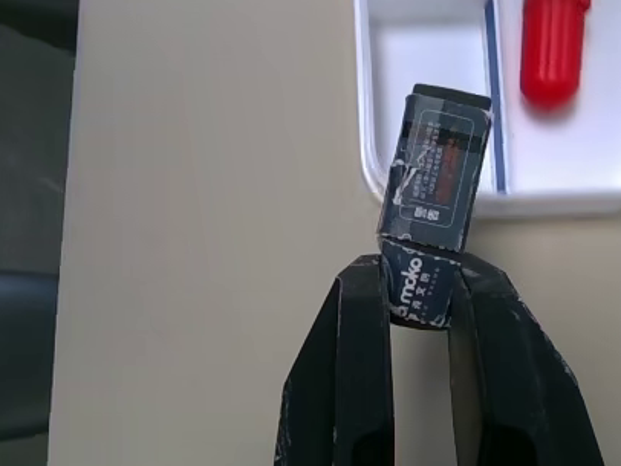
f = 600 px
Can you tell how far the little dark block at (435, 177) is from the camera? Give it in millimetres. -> Approximately 103 millimetres.
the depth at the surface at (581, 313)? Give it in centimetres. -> 15.8 centimetres.
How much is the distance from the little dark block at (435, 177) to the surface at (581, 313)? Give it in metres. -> They're about 0.083 metres apart.
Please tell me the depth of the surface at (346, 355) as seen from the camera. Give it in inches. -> Close to 3.4 inches.
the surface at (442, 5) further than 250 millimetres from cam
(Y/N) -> N
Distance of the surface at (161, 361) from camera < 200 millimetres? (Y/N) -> Y
